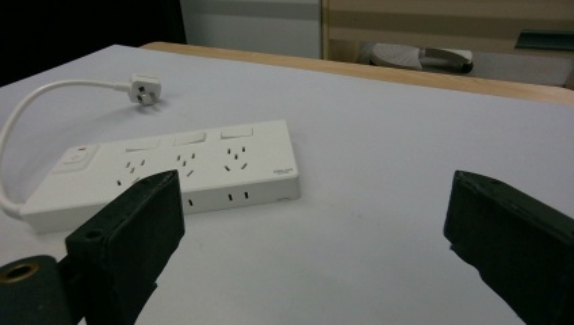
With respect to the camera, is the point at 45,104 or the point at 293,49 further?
the point at 293,49

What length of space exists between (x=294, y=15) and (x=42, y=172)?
4.504ft

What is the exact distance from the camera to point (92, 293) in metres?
0.06

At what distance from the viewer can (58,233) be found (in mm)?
229

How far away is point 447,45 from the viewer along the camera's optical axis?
1280 mm

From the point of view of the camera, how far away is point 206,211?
0.23 m

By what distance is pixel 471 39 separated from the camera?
1232mm

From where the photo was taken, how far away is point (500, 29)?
3.826 feet

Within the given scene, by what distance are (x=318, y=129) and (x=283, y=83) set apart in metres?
0.13

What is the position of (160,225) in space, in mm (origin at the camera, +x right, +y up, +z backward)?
(-34, -17, -78)

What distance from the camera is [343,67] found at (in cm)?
49.1

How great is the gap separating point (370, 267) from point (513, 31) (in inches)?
55.40

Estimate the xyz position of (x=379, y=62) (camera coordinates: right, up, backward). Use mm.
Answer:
(561, 597, -1765)

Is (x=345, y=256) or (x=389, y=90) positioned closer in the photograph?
(x=345, y=256)

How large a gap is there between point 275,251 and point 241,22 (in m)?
1.57

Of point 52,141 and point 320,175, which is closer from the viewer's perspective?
point 320,175

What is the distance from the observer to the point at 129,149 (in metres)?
0.27
